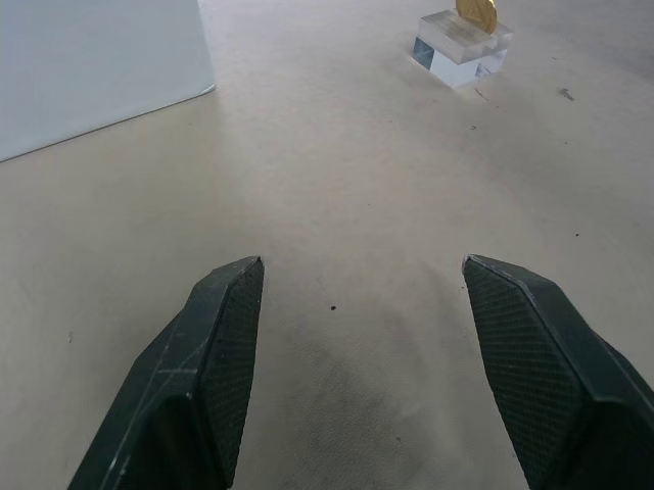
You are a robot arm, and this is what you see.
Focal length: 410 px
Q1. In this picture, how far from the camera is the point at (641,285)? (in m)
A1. around 0.122m

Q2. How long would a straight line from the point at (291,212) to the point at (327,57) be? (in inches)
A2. around 3.9in

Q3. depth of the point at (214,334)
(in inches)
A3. around 2.6in

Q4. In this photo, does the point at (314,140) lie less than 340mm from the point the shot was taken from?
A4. yep

